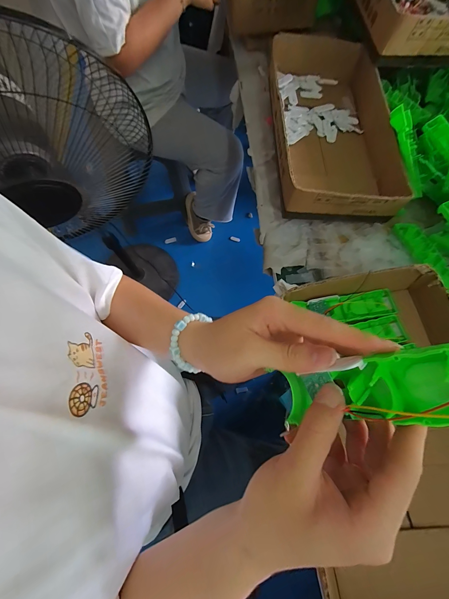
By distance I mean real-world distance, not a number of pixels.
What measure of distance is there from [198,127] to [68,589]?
95.1 cm

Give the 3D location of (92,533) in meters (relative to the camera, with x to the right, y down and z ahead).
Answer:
(-0.098, 0.174, 0.193)

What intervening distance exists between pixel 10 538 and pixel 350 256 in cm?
51.2

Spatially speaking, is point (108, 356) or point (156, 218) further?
point (156, 218)

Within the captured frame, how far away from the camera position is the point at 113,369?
24.9 cm

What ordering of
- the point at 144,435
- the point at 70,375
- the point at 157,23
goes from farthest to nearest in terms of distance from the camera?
the point at 157,23
the point at 144,435
the point at 70,375

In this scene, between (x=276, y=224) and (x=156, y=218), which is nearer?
(x=276, y=224)

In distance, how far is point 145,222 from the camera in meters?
1.247

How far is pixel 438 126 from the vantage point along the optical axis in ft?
1.609

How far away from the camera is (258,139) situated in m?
0.591

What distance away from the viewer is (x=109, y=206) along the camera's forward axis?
50.6cm

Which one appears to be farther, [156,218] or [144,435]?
[156,218]

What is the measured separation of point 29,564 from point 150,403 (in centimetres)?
15.8

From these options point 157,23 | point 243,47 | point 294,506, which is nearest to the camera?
point 294,506

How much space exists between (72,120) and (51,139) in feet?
0.136

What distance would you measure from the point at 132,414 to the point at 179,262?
3.846 feet

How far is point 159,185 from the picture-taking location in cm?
131.0

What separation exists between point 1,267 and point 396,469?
0.274 meters

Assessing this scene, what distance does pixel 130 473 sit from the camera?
26.3cm

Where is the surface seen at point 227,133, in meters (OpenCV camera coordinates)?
(0.010, -0.517, 0.812)

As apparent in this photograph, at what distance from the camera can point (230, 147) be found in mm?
837

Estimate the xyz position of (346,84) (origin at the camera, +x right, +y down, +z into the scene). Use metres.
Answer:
(0.293, -0.518, 0.626)

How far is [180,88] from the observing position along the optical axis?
834 mm
